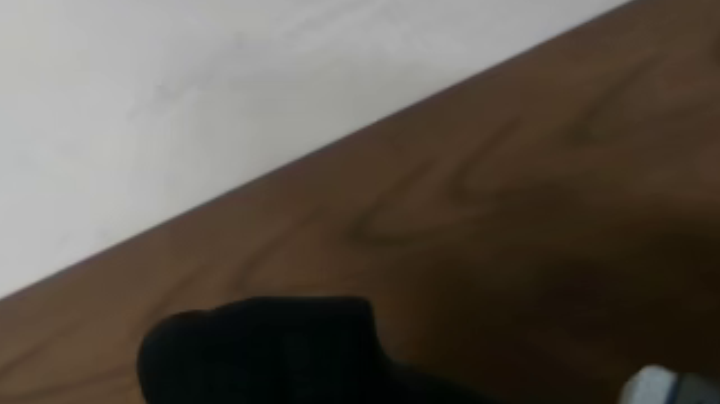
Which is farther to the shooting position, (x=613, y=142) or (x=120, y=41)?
(x=613, y=142)

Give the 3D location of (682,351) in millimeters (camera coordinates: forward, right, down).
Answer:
(528, 210, 98)

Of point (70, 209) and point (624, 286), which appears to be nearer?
point (624, 286)

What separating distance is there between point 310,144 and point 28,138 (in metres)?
0.258

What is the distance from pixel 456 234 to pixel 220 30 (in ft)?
0.826

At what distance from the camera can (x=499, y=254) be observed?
0.598 meters

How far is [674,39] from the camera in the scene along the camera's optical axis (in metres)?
0.660

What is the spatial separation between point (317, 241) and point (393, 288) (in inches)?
3.31

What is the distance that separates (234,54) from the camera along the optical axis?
580 mm

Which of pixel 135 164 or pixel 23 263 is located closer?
pixel 135 164

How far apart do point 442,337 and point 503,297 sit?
2.15 inches

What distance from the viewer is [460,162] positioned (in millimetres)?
651

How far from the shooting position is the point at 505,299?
0.577 metres

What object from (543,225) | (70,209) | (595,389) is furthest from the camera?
(70,209)

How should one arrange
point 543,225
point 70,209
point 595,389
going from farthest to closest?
point 70,209
point 543,225
point 595,389

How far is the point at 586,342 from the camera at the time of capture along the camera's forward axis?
0.547 metres

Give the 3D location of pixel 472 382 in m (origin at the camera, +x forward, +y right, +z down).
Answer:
(0.550, 0.077, 0.129)

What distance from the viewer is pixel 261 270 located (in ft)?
2.127

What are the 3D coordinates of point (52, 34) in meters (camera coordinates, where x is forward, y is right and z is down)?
(0.506, -0.227, -0.124)

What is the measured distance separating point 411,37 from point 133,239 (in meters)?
0.331

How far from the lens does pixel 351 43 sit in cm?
61.3

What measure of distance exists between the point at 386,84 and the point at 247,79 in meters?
0.132

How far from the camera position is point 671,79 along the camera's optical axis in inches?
25.18
